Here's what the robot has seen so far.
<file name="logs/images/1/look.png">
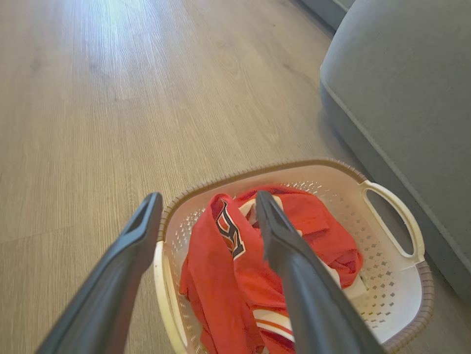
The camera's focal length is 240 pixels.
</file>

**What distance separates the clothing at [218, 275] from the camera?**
About 25.9 centimeters from the camera.

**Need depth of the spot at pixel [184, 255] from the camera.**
Looks like 33.0 centimeters.

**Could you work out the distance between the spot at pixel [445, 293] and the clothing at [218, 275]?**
Roughly 40.1 centimeters in a straight line.

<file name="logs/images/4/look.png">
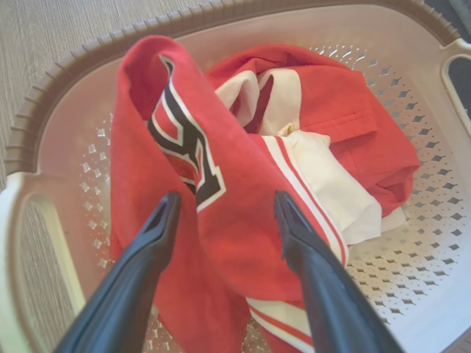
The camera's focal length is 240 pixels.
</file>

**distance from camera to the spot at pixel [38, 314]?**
Estimated at 21.1 centimeters.

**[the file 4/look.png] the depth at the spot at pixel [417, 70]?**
It's about 18.2 centimeters away.

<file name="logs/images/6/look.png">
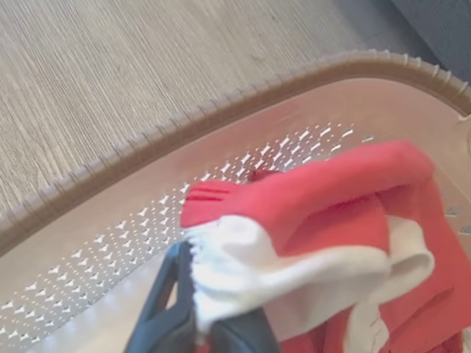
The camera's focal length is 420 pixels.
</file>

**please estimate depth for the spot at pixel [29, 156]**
30.8 centimeters or so.

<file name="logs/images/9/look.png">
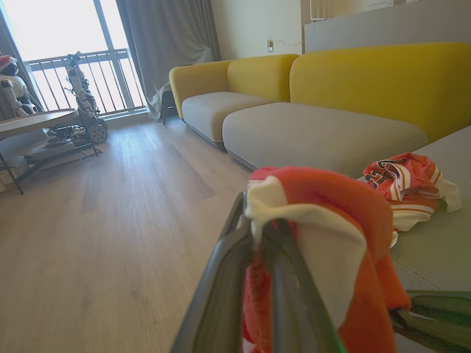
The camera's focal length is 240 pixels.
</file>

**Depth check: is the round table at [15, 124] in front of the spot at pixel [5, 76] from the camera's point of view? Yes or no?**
Yes.

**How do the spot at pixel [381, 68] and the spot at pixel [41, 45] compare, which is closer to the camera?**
Going with the spot at pixel [381, 68].

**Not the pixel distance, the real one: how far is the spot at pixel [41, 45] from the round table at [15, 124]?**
Estimated: 177.0 centimeters.

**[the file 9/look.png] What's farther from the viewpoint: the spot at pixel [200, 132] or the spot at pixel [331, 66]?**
Farther: the spot at pixel [200, 132]

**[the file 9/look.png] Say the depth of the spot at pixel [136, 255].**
Somewhere near 106.5 centimeters.

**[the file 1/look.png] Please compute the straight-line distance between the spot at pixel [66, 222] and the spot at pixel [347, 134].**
That's roughly 54.8 centimeters.

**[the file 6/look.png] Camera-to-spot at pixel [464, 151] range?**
It's roughly 21.1 centimeters from the lens.

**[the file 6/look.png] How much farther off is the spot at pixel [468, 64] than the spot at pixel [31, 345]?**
9.4 centimeters more distance.

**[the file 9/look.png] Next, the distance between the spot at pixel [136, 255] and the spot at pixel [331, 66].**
Approximately 143.1 centimeters.

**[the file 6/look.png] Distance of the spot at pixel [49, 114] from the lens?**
That's 32.5 centimeters.

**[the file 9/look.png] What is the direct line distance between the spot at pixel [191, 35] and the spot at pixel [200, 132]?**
~205.3 centimeters

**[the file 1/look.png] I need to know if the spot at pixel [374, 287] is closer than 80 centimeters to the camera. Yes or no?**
Yes.

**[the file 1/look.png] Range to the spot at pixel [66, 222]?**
The spot at pixel [66, 222] sits about 40.1 centimeters away.

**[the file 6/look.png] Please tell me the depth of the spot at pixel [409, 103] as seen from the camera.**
It's 20.8 centimeters away.

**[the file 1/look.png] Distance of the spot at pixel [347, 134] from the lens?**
Looks like 47.9 centimeters.

